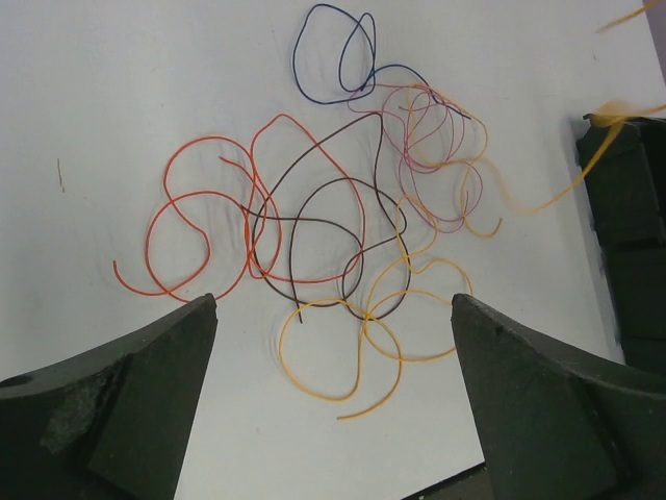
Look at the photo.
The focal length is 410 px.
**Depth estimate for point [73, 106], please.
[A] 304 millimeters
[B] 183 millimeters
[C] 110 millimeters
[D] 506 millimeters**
A

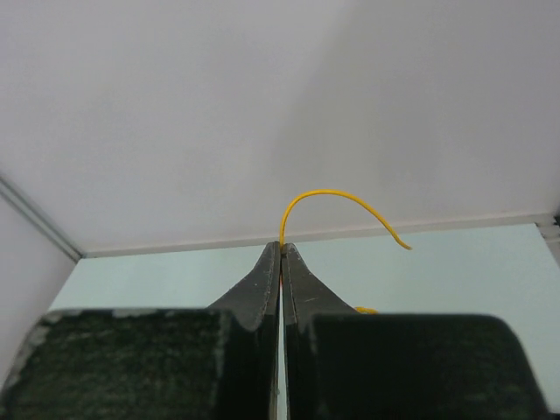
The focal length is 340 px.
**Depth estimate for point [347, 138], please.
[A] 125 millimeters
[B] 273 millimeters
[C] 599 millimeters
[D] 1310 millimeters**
C

